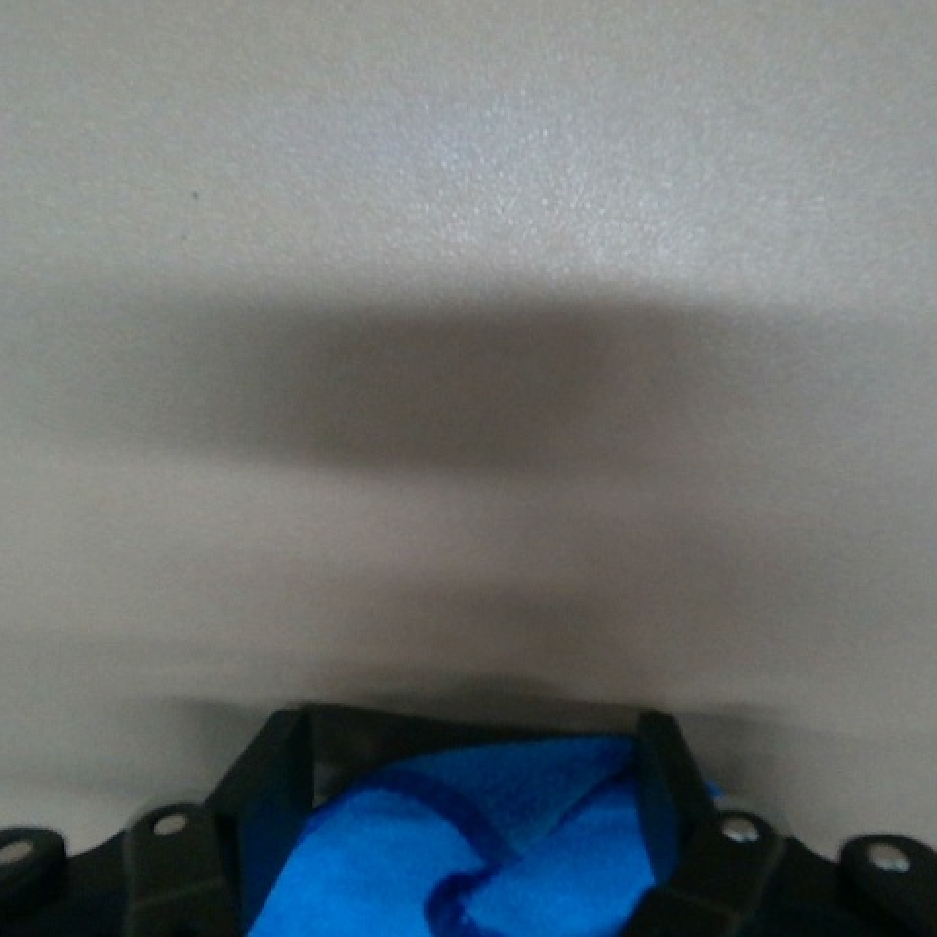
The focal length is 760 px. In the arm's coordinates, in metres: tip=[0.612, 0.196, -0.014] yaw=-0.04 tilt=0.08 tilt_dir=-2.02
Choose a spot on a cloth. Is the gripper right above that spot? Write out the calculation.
Cloth: pixel (508, 859)
Spot straight below the gripper: (480, 746)
Error right in the image ≈ 0.007 m
Error up in the image ≈ -0.016 m
Image right, in the arm's axes = (cos(yaw), sin(yaw)) = (cos(-0.04), sin(-0.04)) = (0.999, -0.040)
Image up, in the arm's axes = (-sin(yaw), cos(yaw)) = (0.040, 0.999)
Move = error right × image right + error up × image up = 0.007 × (0.999, -0.040) + (-0.016) × (0.040, 0.999) = (0.006, -0.016) m
Target = tip + move = (0.612, 0.196) + (0.006, -0.016) = (0.618, 0.180) m
Length of the move = √(0.006² + (-0.016)²) = 0.017 m
Lined up (within 0.02 m)? 0.017 < 0.02, so yes
